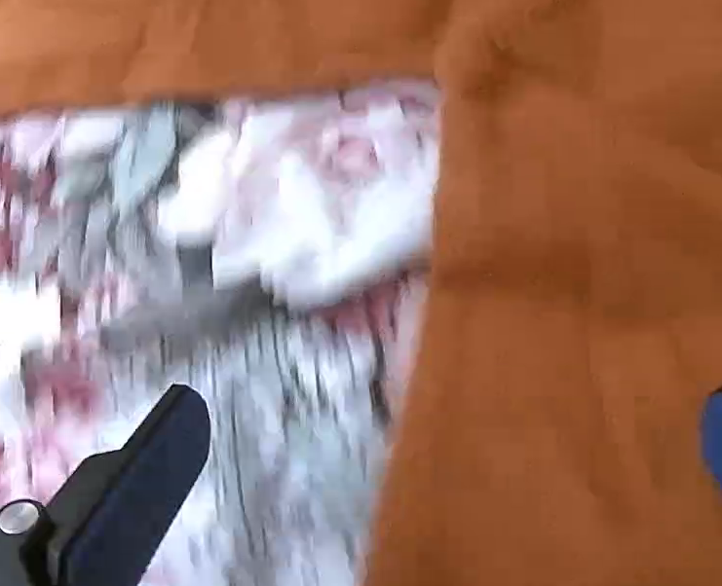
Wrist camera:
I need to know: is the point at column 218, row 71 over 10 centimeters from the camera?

Yes

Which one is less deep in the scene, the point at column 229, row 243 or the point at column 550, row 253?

The point at column 550, row 253

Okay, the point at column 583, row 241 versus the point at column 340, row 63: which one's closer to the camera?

The point at column 583, row 241

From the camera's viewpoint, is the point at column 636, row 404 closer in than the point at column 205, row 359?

Yes

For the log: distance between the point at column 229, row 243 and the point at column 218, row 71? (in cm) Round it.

About 6 centimeters

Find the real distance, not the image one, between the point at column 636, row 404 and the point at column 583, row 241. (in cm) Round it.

About 4 centimeters

